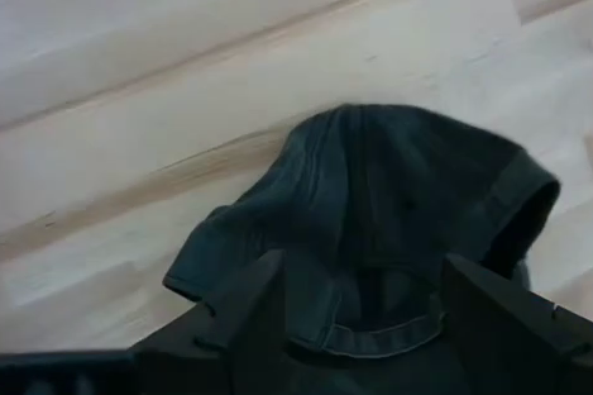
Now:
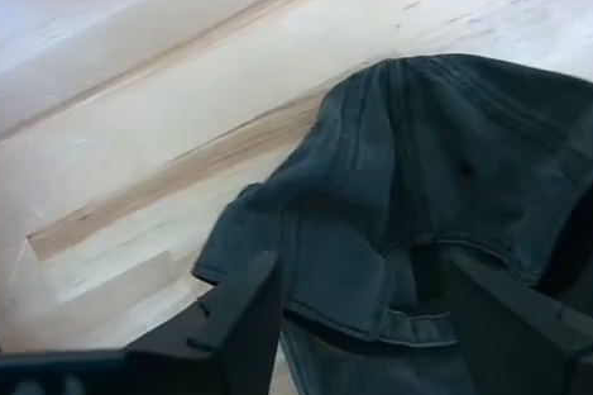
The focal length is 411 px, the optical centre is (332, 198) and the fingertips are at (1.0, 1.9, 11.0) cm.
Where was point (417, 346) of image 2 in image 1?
[359, 357]
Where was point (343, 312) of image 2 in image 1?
[295, 324]
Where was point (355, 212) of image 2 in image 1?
[312, 236]
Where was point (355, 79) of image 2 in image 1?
[319, 119]
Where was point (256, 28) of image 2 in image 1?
[234, 62]
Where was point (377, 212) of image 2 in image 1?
[330, 237]
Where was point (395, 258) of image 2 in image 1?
[342, 279]
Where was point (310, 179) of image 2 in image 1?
[275, 205]
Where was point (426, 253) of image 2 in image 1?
[370, 275]
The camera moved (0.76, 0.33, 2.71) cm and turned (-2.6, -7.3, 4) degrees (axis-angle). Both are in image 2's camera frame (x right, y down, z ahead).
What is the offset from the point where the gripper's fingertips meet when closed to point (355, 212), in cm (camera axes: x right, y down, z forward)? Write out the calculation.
Match in image 1: (312, 236)
Lens distortion: small
Without the rotation = (312, 236) rotated by (2.6, 7.3, -4) degrees = (366, 217)
Disparity in x = 366 - 355 = 11 px
Pixels from centre = 366 - 332 = 34 px
Depth = (focal length * move right - pixels from centre * move ahead) / disparity = (411 * 0.76 - 34 * 2.71) / 11 = (312.36 - 92.14) / 11 = 220.22 / 11 = 20.0 cm
Right of the camera = (x - centre x) * depth / focal length = (355 - 332) * 20.0 / 411 = 1.1 cm
Down from the camera = (y - centre y) * depth / focal length = (212 - 198) * 20.0 / 411 = 0.7 cm
Offset = (right, down, depth) - fingertips = (1.1, 0.7, 20.0) - (1.0, 1.9, 11.0) = (0.1, -1.2, 9.0) cm
Between the fingers? no
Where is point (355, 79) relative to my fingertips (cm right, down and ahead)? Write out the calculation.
Match in image 1: (319, 119)
Lens distortion: small
Without the rotation = (319, 119) rotated by (2.6, 7.3, -4) degrees = (365, 98)
Disparity in y = 98 - 79 = 19 px
Pixels from centre = 98 - 198 = -100 px
Depth = (focal length * move down - pixels from centre * move ahead) / disparity = (411 * 0.33 - (-100) * 2.71) / 19 = (135.63 - (-271)) / 19 = 406.63 / 19 = 21.4 cm
Right of the camera = (x - centre x) * depth / focal length = (355 - 332) * 21.4 / 411 = 1.2 cm
Down from the camera = (y - centre y) * depth / focal length = (79 - 198) * 21.4 / 411 = -6.2 cm
Offset = (right, down, depth) - fingertips = (1.2, -6.2, 21.4) - (1.0, 1.9, 11.0) = (0.2, -8.1, 10.4) cm
Between the fingers? no
